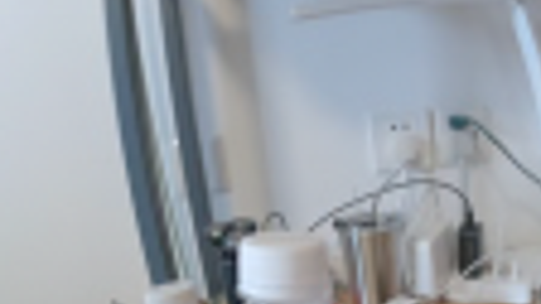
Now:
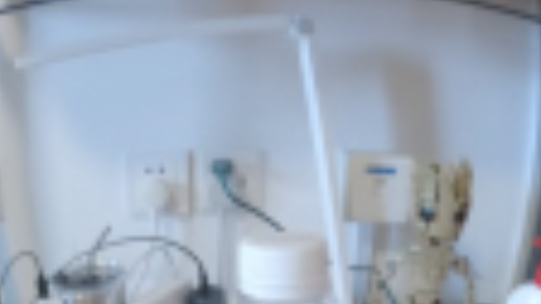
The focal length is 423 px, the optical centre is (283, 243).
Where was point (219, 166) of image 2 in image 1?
[456, 121]
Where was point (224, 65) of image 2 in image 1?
[445, 31]
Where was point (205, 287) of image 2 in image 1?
[470, 223]
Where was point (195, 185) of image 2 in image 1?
[436, 140]
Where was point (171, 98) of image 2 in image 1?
[405, 61]
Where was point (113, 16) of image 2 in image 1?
out of view
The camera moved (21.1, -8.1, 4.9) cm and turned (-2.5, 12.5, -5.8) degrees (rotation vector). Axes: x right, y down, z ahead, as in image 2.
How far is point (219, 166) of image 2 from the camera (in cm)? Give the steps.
Match in image 1: (456, 121)
Lens distortion: too large to triangulate
Estimated depth ~ 50.4 cm
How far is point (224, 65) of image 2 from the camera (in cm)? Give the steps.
Match in image 1: (445, 31)
Lens distortion: too large to triangulate
Estimated depth ~ 47.5 cm
